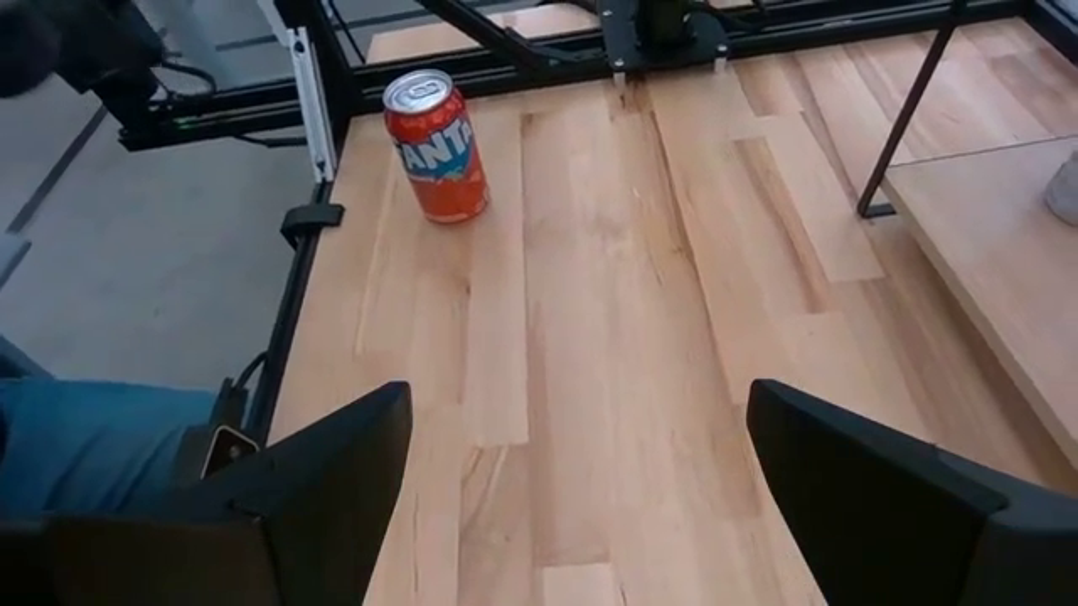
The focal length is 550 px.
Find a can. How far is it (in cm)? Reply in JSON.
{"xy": [428, 123], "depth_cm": 41.2}
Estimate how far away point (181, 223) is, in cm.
190.1
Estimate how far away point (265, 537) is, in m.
0.059
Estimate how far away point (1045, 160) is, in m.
0.390
